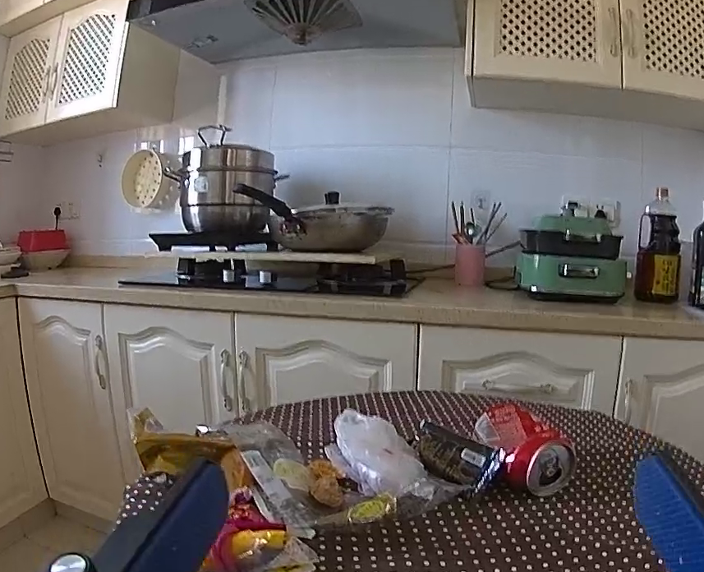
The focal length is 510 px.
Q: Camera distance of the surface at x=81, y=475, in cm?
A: The surface at x=81, y=475 sits about 130.4 centimetres away.
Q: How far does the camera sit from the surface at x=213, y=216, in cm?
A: The camera is 134.0 centimetres from the surface at x=213, y=216.
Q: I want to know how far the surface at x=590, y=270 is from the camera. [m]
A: 0.975 metres.
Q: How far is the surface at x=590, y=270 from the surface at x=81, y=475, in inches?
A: 58.6 inches
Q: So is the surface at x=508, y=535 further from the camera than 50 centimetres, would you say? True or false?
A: false
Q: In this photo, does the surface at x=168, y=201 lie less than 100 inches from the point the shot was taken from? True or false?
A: true
